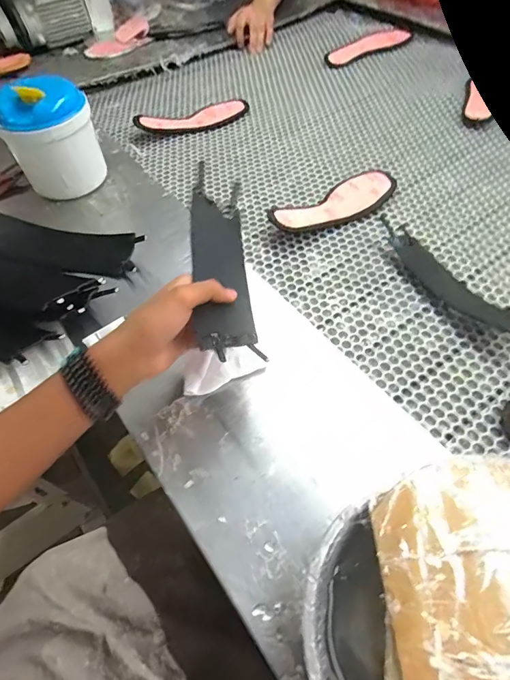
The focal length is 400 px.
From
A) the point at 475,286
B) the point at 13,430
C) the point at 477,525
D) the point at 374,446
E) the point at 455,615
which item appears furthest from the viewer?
the point at 475,286

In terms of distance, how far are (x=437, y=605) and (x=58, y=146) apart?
71.5 cm

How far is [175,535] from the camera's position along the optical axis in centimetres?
48.5

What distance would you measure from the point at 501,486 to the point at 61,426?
1.198 ft

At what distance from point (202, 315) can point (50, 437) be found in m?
0.172

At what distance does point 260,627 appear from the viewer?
0.324 m

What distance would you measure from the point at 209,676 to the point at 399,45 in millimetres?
1308

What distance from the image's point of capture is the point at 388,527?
301 millimetres

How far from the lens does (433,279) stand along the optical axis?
1.861 feet

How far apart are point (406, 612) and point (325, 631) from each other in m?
0.060

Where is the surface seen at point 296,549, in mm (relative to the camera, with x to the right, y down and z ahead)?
(36, 185, 354)

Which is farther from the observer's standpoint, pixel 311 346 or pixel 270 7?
pixel 270 7

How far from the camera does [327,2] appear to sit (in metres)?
1.207

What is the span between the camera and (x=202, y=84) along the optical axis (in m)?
0.995

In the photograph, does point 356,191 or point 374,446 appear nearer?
point 374,446

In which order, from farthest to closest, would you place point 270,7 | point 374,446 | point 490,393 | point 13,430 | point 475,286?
point 270,7, point 475,286, point 490,393, point 374,446, point 13,430

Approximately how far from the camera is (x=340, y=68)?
0.981m

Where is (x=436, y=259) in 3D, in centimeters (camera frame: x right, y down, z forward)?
(26.6, -11.9, 58.9)

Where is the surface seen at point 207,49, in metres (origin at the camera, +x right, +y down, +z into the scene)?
(-0.129, -0.793, 1.093)

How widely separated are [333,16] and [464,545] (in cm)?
142.0

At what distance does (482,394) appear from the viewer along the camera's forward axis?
46.1 cm

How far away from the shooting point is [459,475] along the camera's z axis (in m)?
0.319

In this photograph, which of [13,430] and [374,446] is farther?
[374,446]
